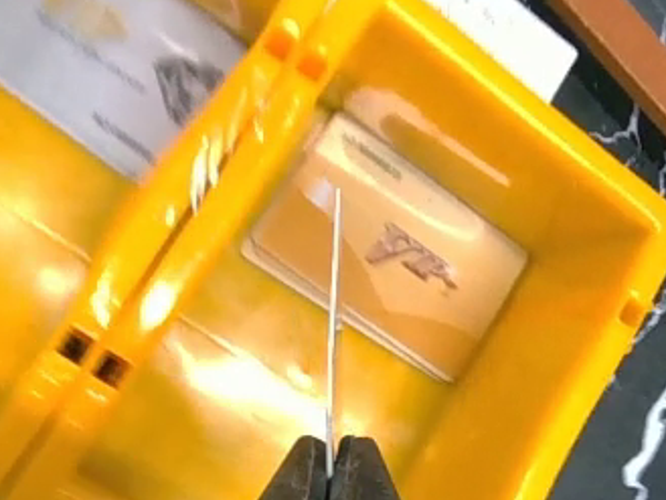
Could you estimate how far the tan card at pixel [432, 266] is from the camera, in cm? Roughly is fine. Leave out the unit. 30
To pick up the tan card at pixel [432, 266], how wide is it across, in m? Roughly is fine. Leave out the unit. 0.06
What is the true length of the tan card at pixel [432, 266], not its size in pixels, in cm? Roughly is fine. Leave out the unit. 8
